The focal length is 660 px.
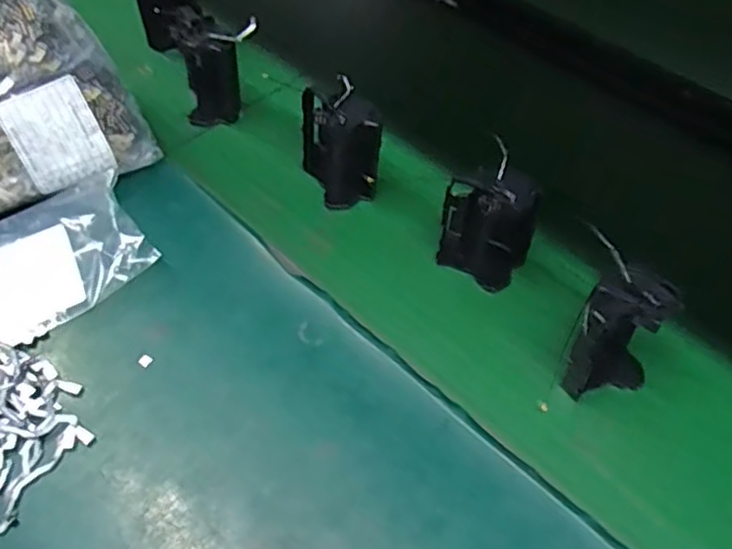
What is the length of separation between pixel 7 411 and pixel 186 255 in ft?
0.414

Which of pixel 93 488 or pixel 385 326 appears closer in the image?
pixel 93 488

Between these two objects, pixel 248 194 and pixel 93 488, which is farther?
pixel 248 194

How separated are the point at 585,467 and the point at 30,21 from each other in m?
0.385

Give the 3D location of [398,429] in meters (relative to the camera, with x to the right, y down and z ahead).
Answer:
(0.016, 0.080, 0.337)

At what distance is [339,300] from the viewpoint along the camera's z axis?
38.2cm

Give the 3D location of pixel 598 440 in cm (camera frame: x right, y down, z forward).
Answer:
(12.3, 8.8, 34.8)

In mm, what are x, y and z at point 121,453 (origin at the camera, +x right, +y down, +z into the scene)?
(-125, 91, 336)

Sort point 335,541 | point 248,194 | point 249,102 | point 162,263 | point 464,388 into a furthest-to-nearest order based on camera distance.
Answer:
point 249,102
point 248,194
point 162,263
point 464,388
point 335,541

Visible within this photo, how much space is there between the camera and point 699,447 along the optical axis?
1.142ft

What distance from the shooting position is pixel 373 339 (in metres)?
0.367

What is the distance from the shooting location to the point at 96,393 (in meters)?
0.352

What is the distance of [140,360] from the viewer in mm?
362

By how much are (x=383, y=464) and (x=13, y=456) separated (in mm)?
186

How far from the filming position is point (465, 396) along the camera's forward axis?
1.148ft

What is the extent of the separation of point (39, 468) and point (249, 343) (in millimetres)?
121

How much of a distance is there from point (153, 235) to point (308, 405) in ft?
0.473

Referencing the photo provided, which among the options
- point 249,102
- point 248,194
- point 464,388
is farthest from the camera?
point 249,102

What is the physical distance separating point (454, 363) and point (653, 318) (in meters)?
0.106

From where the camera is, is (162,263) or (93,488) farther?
(162,263)

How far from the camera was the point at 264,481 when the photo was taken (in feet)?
1.065

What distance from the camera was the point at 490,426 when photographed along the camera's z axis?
13.44 inches

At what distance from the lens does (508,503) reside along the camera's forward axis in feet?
1.033
